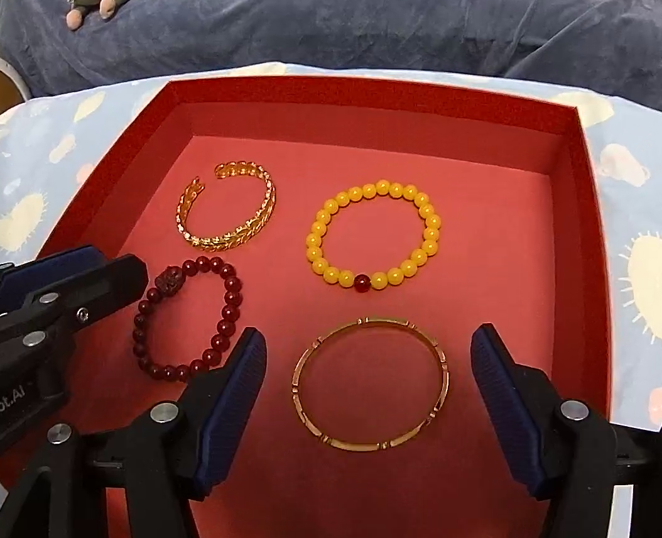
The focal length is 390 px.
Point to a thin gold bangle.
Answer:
(370, 384)

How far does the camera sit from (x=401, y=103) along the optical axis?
0.18 m

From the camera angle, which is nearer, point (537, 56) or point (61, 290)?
point (61, 290)

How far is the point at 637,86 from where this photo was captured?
47.3cm

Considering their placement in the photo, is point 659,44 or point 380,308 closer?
point 380,308

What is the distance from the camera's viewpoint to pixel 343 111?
0.645 ft

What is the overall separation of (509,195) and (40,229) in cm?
32.0

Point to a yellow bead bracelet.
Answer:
(374,234)

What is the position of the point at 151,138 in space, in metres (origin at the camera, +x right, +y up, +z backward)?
(-0.112, 0.077, -0.212)

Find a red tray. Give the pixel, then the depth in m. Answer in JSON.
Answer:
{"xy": [367, 98], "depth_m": 0.185}

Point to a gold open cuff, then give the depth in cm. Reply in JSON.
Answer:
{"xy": [229, 213], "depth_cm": 20.7}

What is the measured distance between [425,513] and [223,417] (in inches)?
3.49

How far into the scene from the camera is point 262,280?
18.3 cm

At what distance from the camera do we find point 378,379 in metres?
0.15

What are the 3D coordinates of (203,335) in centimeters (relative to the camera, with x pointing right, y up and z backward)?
(-5.9, -3.1, -17.3)

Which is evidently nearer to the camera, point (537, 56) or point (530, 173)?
point (530, 173)

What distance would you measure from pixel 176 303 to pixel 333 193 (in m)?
0.10

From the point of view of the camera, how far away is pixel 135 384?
16.4 centimetres

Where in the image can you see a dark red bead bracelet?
[188, 317]

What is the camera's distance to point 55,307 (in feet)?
0.30

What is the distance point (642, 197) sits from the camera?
0.552ft

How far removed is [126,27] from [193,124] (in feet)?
2.31
